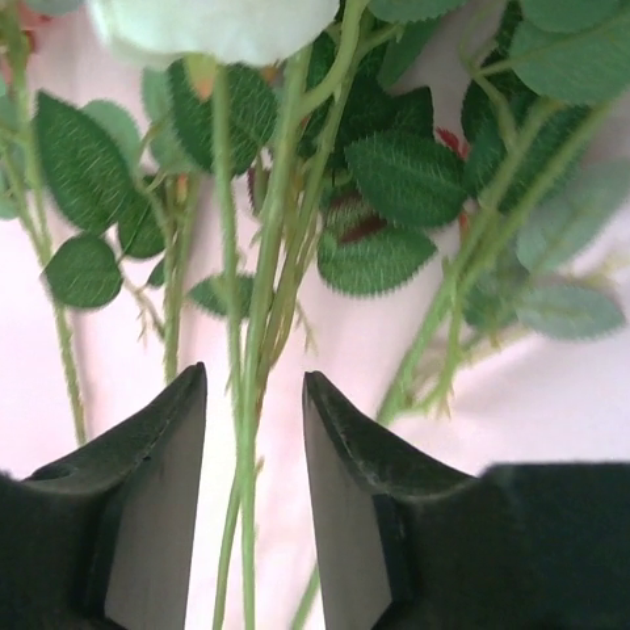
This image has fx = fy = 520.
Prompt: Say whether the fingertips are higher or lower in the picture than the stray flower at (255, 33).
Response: lower

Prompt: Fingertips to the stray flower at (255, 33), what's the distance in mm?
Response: 88

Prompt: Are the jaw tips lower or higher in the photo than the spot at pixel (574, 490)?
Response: higher

